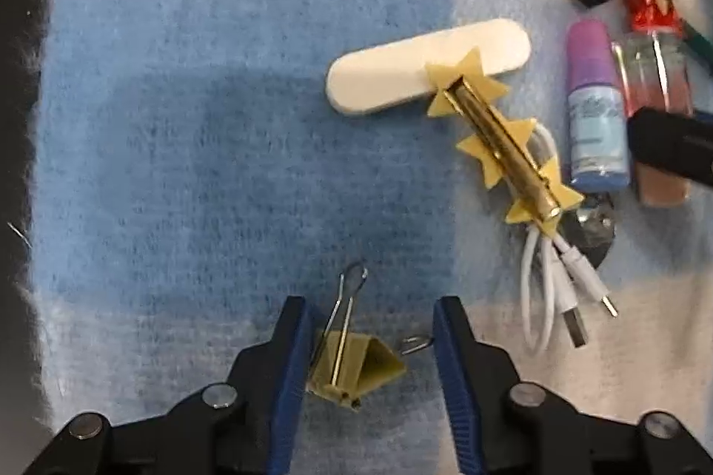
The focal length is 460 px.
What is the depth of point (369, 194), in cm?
12.4
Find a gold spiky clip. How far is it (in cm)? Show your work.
Position in the image: (463, 85)
Edges: (443, 65), (558, 222)
Size in the image = sqrt((558 - 443)^2 + (222 - 65)^2) = 195 px
Real size: about 5.3 cm
Distance from the camera = focal length * real size / size in the image = 460 * 5.3 / 195 = 12.5 cm
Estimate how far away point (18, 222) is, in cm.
10.7
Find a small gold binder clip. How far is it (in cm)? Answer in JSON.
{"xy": [352, 362], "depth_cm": 10.8}
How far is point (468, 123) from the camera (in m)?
0.119
